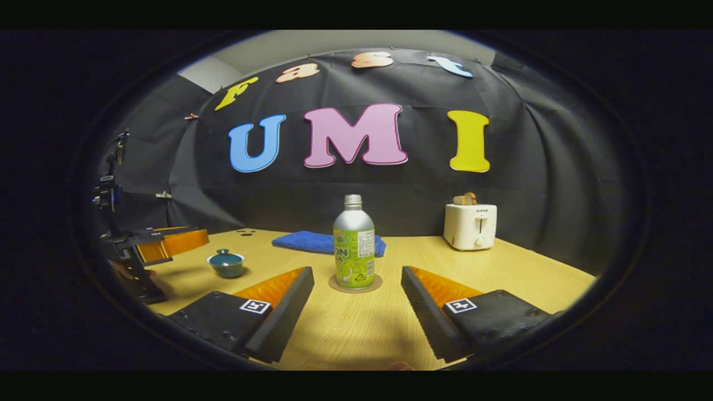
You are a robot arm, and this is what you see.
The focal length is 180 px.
[request] Along the viewing direction, how far away is pixel 262,306?
[reply] approx. 0.070 m
[request] Along the viewing direction, how far away is the coaster @ 355,291?
[reply] approx. 0.273 m
[request] Along the viewing direction, how far away is pixel 475,152?
[reply] approx. 0.500 m
[request] Along the viewing direction, how far away is pixel 244,244?
[reply] approx. 0.507 m
[request] Along the viewing direction, how far away is pixel 444,99?
[reply] approx. 0.497 m
[request] Along the viewing direction, how far away is pixel 239,151?
[reply] approx. 0.650 m
[request] I'd like the distance from the camera to pixel 477,278.
[reply] approx. 0.260 m
